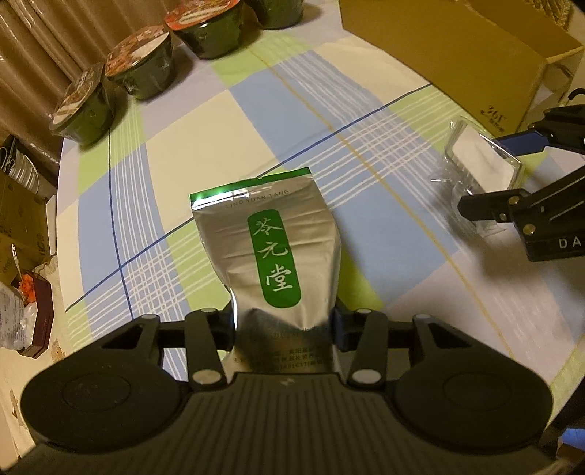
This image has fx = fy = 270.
Q: Compute the depth of pixel x=110, y=390 in camera coordinates.
A: Somewhere near 4.7 centimetres.
Q: How far is pixel x=302, y=79 from me, looking through this camera?
A: Maybe 28.9 centimetres.
Q: depth of pixel x=377, y=115
A: Roughly 24.6 centimetres.
Q: Could you check if pixel x=468, y=269 is closer to the camera than 9 centimetres? Reply YES or NO.
A: NO
